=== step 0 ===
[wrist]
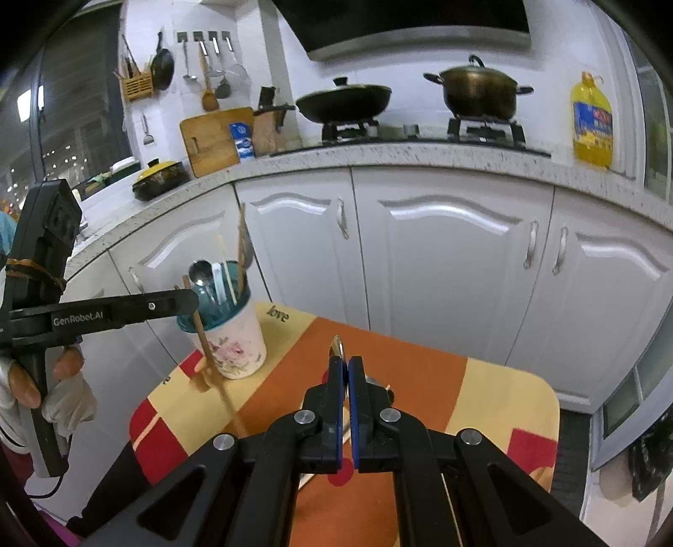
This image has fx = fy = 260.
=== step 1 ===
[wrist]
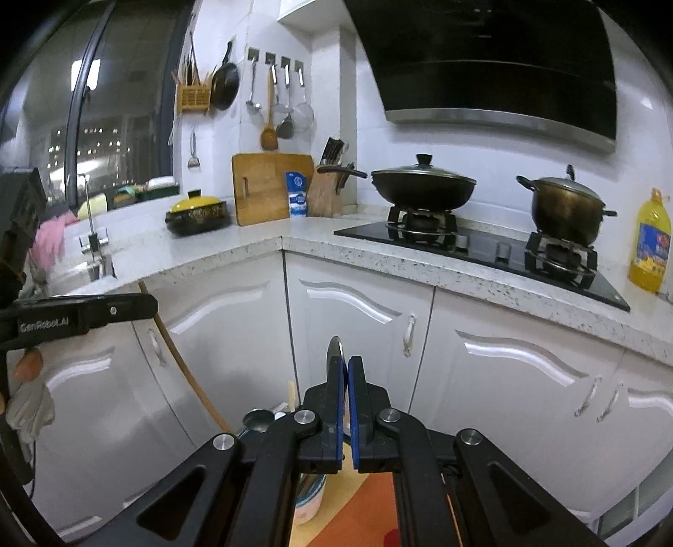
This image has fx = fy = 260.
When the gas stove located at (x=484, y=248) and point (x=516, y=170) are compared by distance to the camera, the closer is the gas stove located at (x=484, y=248).
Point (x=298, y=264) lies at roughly 73 centimetres from the camera.
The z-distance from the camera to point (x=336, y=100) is 90 centimetres.
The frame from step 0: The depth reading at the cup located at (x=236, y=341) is 33 centimetres.
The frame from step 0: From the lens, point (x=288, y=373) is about 37 centimetres away.
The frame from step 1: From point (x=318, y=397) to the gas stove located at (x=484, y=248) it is 61 centimetres.
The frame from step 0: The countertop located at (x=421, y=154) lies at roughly 42 centimetres from the camera.
